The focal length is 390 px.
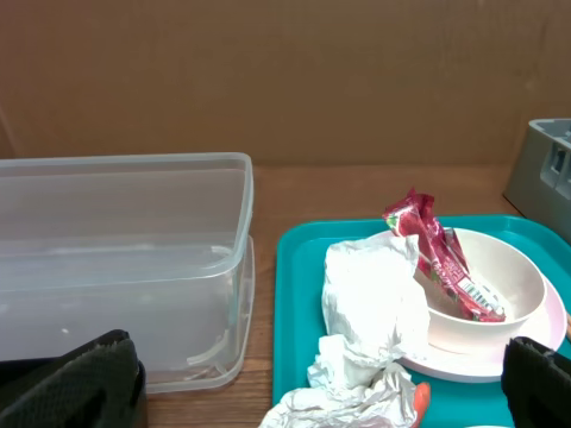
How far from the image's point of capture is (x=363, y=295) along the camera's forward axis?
274 millimetres

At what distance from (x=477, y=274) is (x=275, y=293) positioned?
0.18 metres

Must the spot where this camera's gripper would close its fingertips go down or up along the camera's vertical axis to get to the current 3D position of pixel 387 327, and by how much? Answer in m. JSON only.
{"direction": "down", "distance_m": 0.042}

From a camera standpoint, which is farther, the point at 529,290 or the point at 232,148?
the point at 232,148

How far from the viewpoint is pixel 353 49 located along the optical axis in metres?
0.53

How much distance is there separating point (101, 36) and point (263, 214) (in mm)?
332

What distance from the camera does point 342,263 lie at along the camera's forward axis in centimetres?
30.4

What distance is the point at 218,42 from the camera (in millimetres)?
540

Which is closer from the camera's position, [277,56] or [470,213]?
[470,213]

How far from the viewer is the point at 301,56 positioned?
1.777 ft

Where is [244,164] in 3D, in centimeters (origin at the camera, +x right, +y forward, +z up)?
(-3.8, 37.2, 4.7)

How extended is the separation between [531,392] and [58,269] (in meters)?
0.43

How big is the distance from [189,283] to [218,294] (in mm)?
20

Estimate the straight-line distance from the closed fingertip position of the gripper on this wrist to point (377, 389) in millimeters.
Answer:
150

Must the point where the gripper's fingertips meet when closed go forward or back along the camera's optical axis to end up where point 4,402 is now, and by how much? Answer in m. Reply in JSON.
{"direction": "back", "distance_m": 0.031}

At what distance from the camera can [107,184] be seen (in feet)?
1.28

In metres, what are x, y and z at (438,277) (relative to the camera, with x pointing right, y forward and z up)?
(0.118, 0.287, -0.049)

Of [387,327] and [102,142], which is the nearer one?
[387,327]

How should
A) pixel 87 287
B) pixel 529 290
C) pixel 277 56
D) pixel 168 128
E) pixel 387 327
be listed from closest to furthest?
pixel 87 287 < pixel 387 327 < pixel 529 290 < pixel 277 56 < pixel 168 128

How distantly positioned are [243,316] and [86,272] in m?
0.17

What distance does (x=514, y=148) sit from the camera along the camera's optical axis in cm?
59.0

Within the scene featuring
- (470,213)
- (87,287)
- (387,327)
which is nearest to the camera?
(87,287)

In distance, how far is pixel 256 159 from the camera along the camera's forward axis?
62.3 centimetres

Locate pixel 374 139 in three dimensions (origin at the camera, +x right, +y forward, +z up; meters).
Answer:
(0.139, 0.595, 0.116)

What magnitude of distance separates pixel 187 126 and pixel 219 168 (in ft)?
0.84

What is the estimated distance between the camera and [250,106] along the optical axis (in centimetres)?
58.2

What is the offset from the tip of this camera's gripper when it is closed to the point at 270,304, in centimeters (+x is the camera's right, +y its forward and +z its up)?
(-2.0, 25.2, -4.7)
